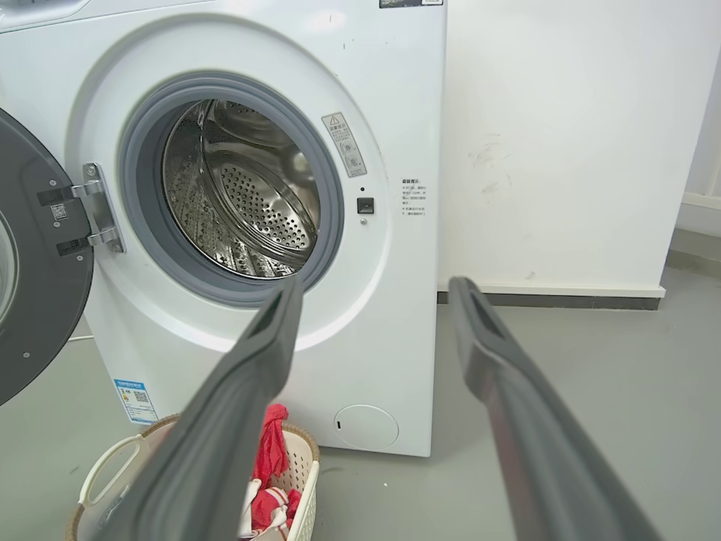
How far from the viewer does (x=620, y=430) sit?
70.8 centimetres

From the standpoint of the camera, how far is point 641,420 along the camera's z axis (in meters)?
0.723

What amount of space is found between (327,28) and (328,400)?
540 mm

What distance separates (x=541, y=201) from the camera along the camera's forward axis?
1.008m

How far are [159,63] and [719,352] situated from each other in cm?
130.9

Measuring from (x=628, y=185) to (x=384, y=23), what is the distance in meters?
0.881

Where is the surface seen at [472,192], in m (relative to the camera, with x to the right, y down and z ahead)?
(0.313, -0.221, 1.036)

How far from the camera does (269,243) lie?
95.7 cm

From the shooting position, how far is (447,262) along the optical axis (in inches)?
44.47

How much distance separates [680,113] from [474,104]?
495mm

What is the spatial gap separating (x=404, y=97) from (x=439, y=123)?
5.0cm

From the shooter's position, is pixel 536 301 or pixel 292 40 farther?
pixel 536 301

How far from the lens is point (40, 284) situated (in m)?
0.516

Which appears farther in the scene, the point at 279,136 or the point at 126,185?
the point at 279,136

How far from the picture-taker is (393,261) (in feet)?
1.647

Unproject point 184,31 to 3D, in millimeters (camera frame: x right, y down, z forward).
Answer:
(-214, -290, 444)

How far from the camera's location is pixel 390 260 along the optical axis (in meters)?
0.503

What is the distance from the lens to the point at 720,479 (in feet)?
1.947

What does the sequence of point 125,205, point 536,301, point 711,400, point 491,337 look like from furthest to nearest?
point 536,301 → point 711,400 → point 125,205 → point 491,337

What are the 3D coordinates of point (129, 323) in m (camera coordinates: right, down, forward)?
(-0.397, 0.090, 0.643)

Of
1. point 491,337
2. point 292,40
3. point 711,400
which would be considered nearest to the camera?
point 491,337

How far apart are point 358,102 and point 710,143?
4.856 ft

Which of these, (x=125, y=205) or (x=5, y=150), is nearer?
(x=5, y=150)
